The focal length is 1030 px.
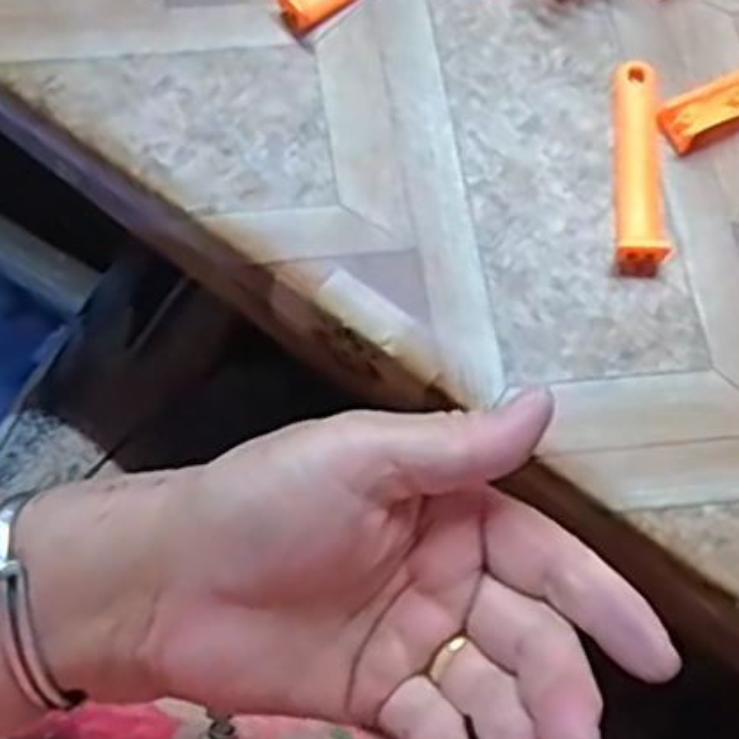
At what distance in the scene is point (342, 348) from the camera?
345 millimetres

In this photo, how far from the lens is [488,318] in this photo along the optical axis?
332 mm

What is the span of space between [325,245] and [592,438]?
108 millimetres

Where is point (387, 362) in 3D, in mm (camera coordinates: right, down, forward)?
(6, -3, 335)

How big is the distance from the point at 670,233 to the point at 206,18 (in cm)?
18.3

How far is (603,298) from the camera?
1.088 ft

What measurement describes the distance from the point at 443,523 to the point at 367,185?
122mm

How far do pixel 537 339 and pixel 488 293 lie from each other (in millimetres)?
22

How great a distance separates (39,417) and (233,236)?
20.5 cm

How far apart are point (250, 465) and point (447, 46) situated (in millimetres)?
174

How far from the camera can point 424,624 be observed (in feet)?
0.98

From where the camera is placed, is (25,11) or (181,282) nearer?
(25,11)

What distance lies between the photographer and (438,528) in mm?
295

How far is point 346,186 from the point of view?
13.77 inches

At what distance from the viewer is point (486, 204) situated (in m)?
0.34

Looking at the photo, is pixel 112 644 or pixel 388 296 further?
pixel 388 296

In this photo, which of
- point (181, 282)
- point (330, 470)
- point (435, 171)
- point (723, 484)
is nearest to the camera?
point (330, 470)

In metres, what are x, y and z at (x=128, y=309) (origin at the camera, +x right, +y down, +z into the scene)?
(-0.114, -0.030, 0.506)

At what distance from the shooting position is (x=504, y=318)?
332 millimetres

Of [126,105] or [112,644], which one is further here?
[126,105]

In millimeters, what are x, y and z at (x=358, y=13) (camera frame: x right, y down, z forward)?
(-4, -130, 369)

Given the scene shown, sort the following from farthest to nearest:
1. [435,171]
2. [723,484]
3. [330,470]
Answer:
[435,171] > [723,484] > [330,470]

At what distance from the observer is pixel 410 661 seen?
0.30 m
